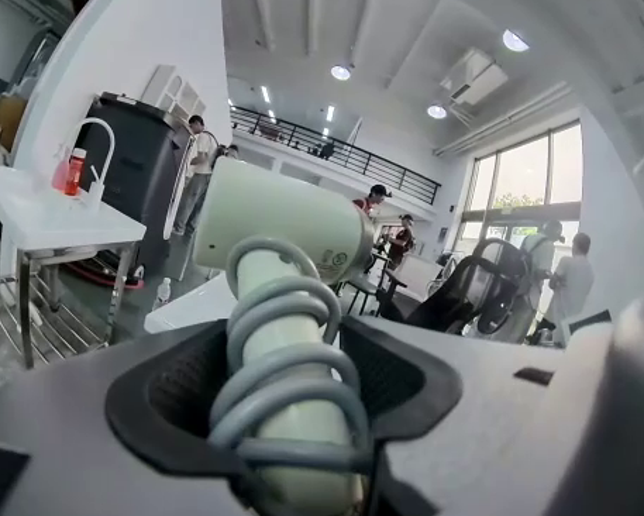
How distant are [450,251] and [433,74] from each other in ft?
16.22

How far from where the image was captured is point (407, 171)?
6325 millimetres

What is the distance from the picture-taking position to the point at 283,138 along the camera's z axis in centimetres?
587.5

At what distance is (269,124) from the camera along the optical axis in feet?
18.57

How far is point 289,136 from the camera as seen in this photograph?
5.88m

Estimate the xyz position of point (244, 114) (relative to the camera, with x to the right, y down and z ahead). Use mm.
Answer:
(-2360, -4501, 5408)

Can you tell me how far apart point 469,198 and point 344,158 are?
13.129 feet

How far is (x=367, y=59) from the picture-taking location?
4465 millimetres

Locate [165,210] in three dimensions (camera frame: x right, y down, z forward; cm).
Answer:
(-97.9, -26.9, 108.8)

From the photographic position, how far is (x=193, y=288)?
1373 millimetres

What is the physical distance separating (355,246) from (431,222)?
7424 mm

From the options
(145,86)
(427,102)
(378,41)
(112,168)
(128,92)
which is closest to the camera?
(112,168)

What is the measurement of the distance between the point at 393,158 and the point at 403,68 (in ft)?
8.92

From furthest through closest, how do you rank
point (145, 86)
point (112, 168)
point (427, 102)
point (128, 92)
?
point (427, 102), point (145, 86), point (128, 92), point (112, 168)

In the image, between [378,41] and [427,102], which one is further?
[427,102]

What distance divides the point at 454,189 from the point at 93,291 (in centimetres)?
764.8

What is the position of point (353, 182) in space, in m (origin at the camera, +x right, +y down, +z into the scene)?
(0.977, -2.232, 6.126)

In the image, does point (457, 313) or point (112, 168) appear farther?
point (457, 313)

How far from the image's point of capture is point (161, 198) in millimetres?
977

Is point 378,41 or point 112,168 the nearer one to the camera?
point 112,168

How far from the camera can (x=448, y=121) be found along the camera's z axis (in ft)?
18.78

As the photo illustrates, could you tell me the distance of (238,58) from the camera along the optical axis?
4.46 metres

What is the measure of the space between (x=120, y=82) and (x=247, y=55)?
5.82 metres
